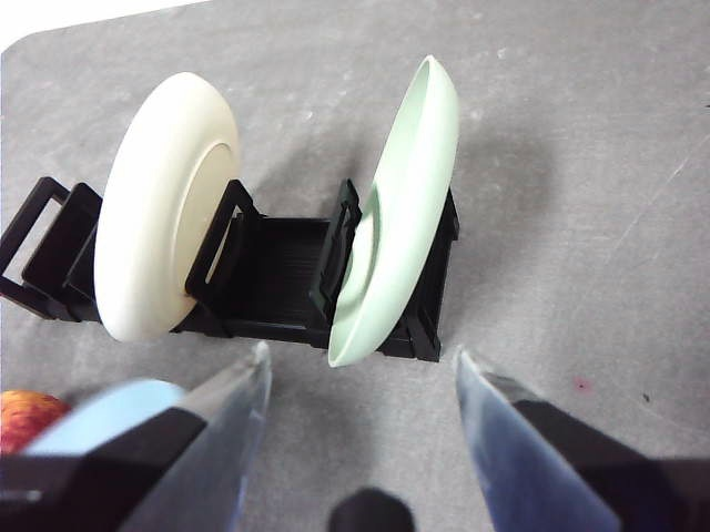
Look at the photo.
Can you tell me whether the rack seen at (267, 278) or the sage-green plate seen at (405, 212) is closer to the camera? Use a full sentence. Between the rack seen at (267, 278) and the sage-green plate seen at (405, 212), the one closer to the camera is the sage-green plate.
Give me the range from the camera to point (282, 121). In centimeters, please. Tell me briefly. The camera is separated from point (282, 121) by 54.6 centimetres.
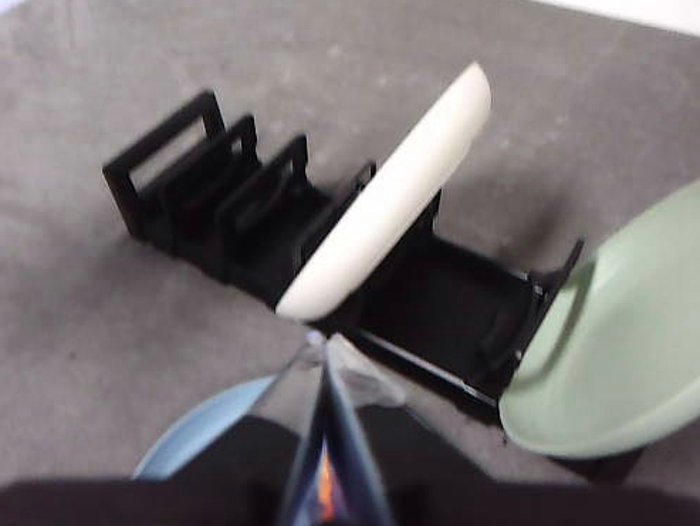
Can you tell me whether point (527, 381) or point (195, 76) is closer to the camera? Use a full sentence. Between point (527, 381) and point (195, 76), the one closer to the camera is point (527, 381).
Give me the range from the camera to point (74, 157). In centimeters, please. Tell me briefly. The camera is separated from point (74, 157) by 59.3 centimetres.
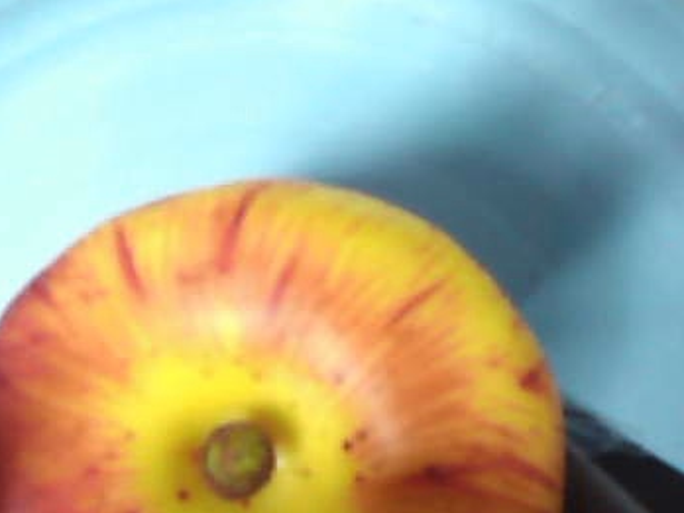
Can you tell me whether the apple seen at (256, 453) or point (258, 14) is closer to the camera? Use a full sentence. Between the apple seen at (256, 453) and point (258, 14), the one closer to the camera is the apple seen at (256, 453).
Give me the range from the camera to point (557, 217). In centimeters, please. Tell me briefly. The camera is separated from point (557, 217) by 14.3 centimetres.
